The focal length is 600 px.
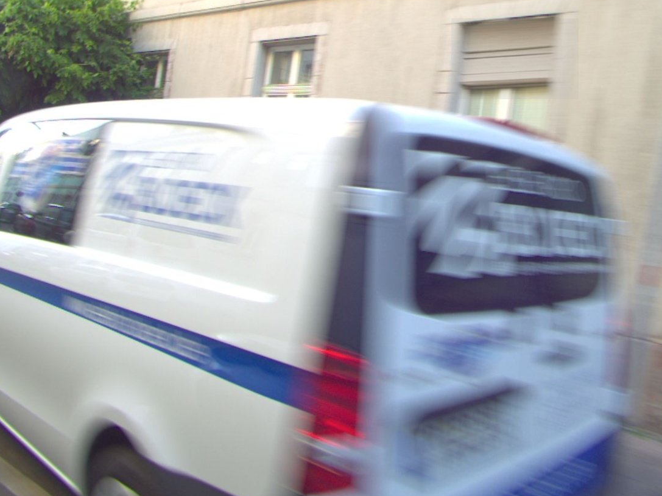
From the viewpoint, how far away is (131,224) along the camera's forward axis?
2279 mm

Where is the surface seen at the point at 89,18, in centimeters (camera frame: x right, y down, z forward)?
(-331, -311, 893)

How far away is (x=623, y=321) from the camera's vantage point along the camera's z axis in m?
2.55

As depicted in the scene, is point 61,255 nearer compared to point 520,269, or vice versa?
point 520,269

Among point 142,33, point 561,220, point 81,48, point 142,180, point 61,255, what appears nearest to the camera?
point 561,220

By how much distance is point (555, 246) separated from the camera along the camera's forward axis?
2035mm

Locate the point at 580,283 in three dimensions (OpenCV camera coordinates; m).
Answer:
(0.99, 0.14, 2.27)

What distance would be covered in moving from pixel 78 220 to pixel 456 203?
1.62 metres

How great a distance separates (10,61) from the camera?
9177mm

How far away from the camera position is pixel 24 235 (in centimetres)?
309

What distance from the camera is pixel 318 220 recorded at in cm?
140

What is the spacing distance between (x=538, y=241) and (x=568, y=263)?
25cm

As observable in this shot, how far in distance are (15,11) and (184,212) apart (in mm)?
8115

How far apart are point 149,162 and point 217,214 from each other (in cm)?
57

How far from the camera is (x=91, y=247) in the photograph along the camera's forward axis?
252 cm

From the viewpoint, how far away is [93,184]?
8.61 feet

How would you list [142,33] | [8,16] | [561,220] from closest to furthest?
[561,220]
[8,16]
[142,33]

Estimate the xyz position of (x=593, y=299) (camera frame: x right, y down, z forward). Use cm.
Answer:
(109, 21, 237)

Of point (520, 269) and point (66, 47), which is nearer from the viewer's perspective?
point (520, 269)

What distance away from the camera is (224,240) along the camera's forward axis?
186 centimetres

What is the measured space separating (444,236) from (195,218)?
2.81 ft

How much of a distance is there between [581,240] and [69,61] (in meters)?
8.81

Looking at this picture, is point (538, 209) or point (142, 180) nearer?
point (538, 209)
